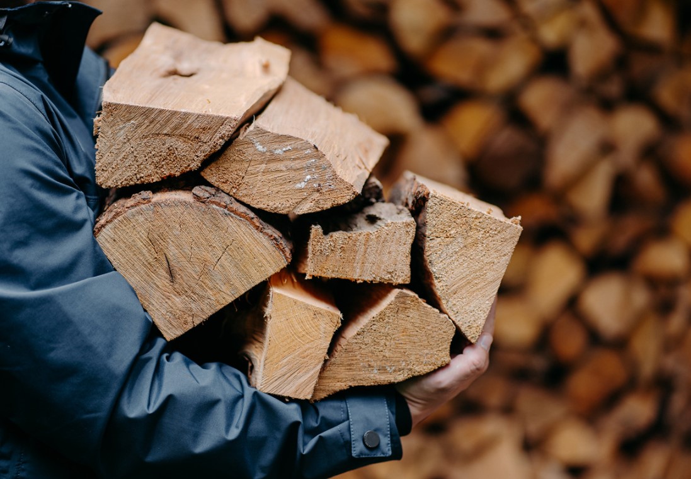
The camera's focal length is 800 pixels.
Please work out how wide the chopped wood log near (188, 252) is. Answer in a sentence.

I'd put it at 15.0cm.

